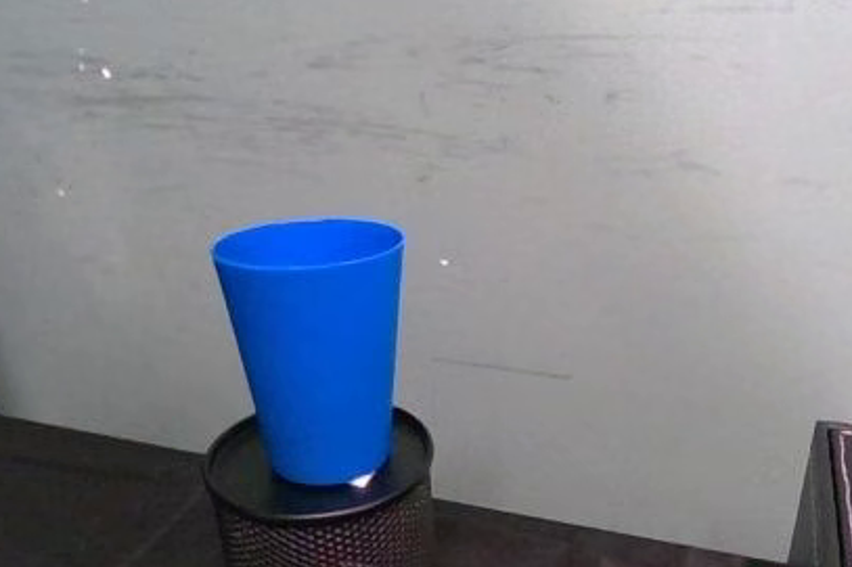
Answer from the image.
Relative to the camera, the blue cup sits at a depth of 24.8cm.
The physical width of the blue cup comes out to 5.1cm.
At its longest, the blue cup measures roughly 9.5cm.
